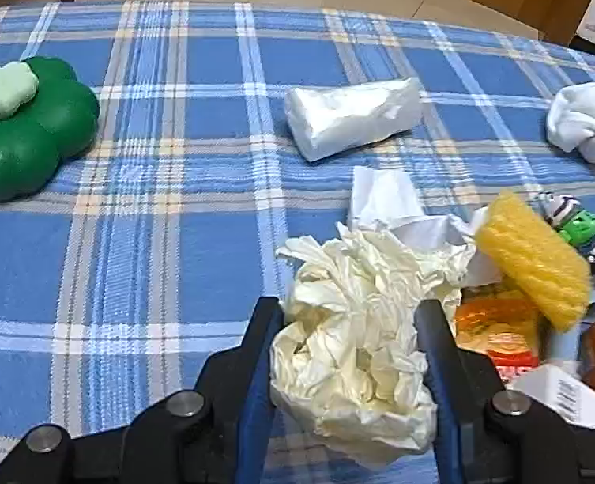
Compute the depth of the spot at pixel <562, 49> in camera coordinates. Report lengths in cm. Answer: approximately 38.1 cm
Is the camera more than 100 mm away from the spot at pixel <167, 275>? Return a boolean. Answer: true
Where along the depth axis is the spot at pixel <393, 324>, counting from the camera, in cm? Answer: approximately 10.7 cm
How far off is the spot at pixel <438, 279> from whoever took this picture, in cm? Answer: approximately 12.0 cm
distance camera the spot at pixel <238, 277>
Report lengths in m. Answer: approximately 0.202 m
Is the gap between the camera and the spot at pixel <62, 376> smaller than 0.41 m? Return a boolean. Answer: true
